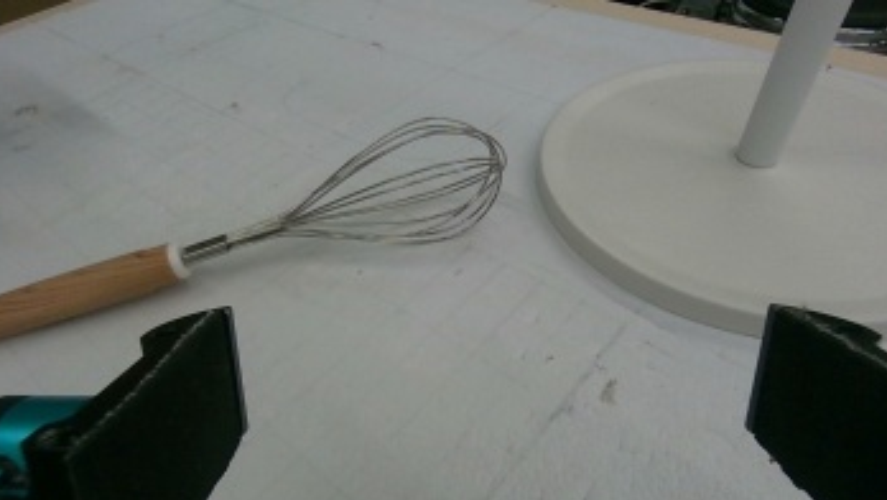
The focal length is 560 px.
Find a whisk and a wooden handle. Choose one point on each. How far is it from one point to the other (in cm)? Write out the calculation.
Whisk: at (419, 207), depth ≈ 27.7 cm
Wooden handle: at (126, 276), depth ≈ 23.5 cm
Offset in the image plane ≈ 12.9 cm
Depth offset = 27.7 - 23.5 = 4.2 cm
Straight-line distance = √(offset in the image plane² + depth offset²) = √(12.9² + 4.2²) = 13.6 cm
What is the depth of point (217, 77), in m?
0.399
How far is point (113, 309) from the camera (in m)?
0.246
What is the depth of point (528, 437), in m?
0.187
